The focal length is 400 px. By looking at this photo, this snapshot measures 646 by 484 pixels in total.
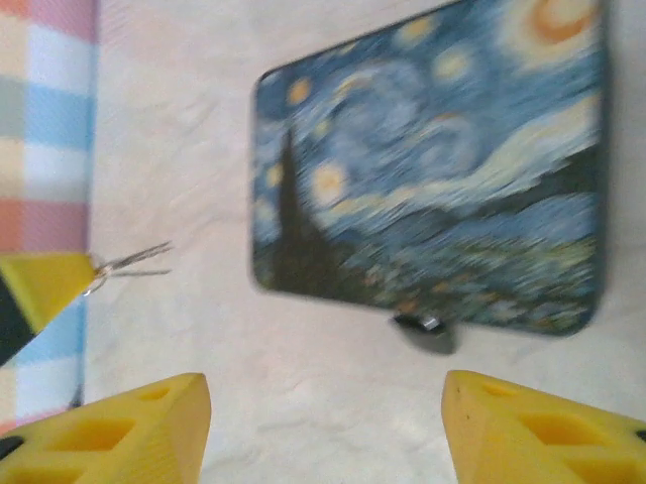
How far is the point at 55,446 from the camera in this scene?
63mm

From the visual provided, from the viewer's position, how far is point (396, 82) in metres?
0.172

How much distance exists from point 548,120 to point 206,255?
1.091 feet

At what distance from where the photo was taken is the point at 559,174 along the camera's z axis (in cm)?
13.2

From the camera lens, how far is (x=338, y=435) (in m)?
0.290

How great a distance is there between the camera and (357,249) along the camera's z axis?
0.613 ft

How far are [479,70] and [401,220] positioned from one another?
6.5 centimetres

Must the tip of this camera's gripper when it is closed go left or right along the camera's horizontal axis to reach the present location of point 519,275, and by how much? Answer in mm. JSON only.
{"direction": "right", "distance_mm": 70}

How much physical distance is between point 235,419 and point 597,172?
0.351m

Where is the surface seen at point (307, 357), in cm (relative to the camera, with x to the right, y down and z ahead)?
(-0.9, 8.9, 31.0)

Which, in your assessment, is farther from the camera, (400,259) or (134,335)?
(134,335)

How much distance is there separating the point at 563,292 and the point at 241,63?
0.333 metres

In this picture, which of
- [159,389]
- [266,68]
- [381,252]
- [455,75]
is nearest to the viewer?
[159,389]

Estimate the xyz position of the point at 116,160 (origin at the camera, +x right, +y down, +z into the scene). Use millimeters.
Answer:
(-280, -115, 546)

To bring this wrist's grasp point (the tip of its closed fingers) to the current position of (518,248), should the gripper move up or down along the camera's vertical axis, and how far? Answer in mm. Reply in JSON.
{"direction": "up", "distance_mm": 33}

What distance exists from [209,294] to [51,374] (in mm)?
453

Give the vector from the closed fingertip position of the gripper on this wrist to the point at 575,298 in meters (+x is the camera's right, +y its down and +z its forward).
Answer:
(0.083, -0.017, 0.036)

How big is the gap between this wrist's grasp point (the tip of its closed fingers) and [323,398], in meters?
0.222

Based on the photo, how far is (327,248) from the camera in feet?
0.653

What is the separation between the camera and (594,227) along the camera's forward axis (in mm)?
126

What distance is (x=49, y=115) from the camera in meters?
0.604

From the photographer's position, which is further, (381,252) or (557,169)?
(381,252)

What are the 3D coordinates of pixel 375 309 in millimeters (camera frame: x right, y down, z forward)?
(26, 30, 181)

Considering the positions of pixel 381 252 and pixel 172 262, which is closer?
pixel 381 252

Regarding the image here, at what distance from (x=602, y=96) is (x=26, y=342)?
9.32 inches

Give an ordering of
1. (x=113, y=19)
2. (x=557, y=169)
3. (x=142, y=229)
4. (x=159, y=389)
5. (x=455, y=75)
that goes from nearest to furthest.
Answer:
(x=159, y=389)
(x=557, y=169)
(x=455, y=75)
(x=142, y=229)
(x=113, y=19)

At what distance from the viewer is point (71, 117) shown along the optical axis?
2.051 ft
